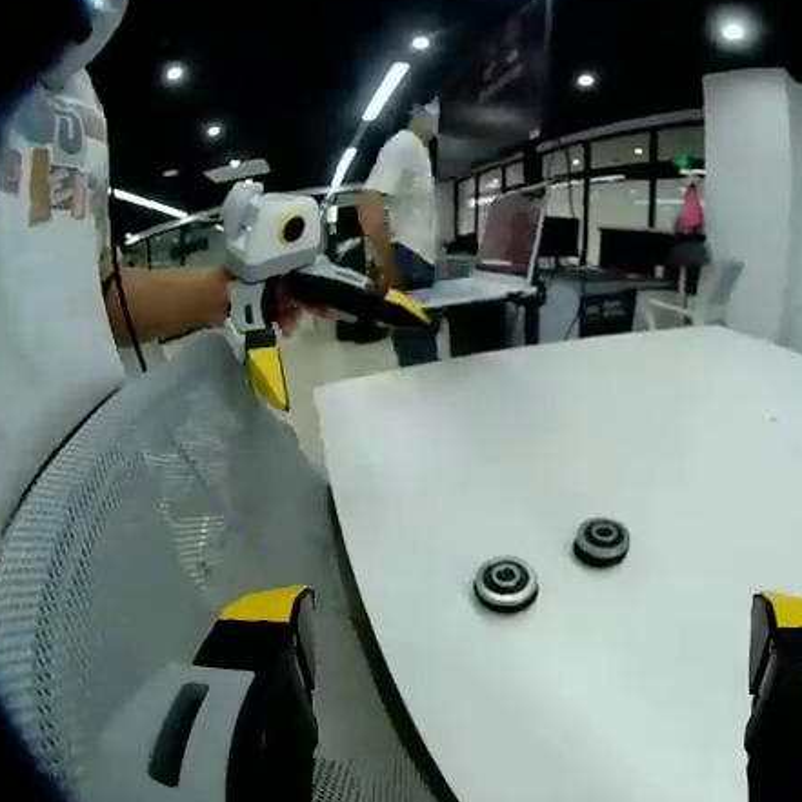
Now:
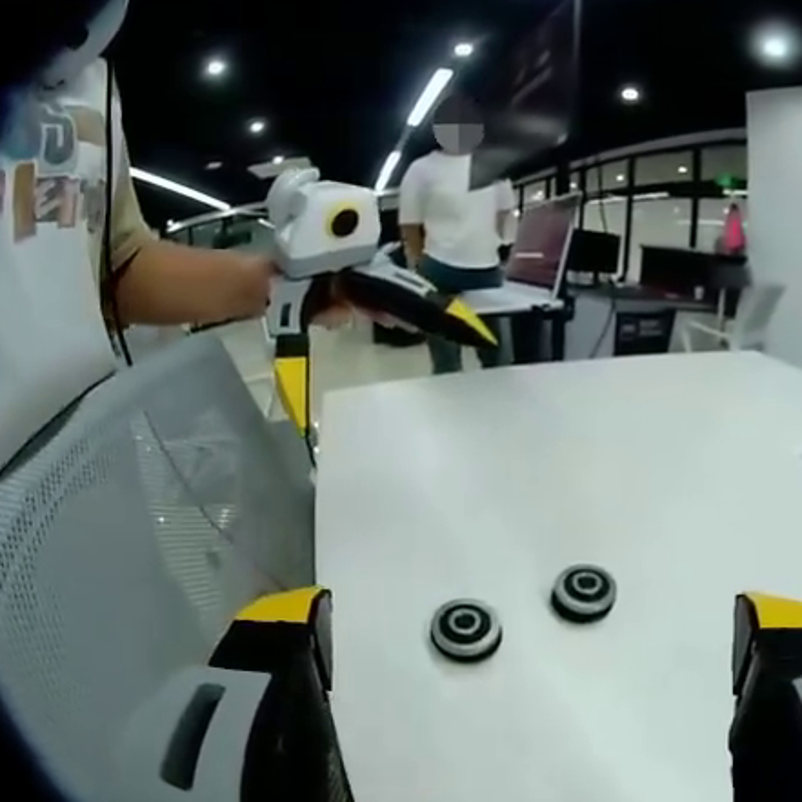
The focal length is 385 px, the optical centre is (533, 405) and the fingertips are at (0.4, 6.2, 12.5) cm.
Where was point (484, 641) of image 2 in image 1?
[524, 592]
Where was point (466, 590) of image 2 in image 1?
[498, 549]
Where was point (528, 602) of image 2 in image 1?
[554, 553]
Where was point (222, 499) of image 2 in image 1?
[245, 496]
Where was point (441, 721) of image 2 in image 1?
[487, 674]
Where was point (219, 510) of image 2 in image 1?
[243, 507]
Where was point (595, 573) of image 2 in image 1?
[610, 524]
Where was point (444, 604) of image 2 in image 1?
[485, 562]
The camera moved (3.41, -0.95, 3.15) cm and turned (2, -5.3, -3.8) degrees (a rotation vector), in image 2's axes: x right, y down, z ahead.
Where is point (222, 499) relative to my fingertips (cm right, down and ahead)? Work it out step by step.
In image 1: (245, 496)
Lens distortion: too large to triangulate
Estimated depth ~ 21.1 cm
Right of the camera ~ -23.2 cm
Down from the camera ~ 7.0 cm
Offset = (right, down, depth) - fingertips = (-23.2, 7.0, 21.1) - (0.4, 6.2, 12.5) = (-23.6, 0.8, 8.6) cm
Between the fingers? no
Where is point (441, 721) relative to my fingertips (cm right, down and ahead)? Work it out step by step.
In image 1: (487, 674)
Lens distortion: too large to triangulate
Estimated depth ~ 15.2 cm
Right of the camera ~ -5.0 cm
Down from the camera ~ 17.2 cm
Offset = (right, down, depth) - fingertips = (-5.0, 17.2, 15.2) - (0.4, 6.2, 12.5) = (-5.4, 11.0, 2.7) cm
Between the fingers? no
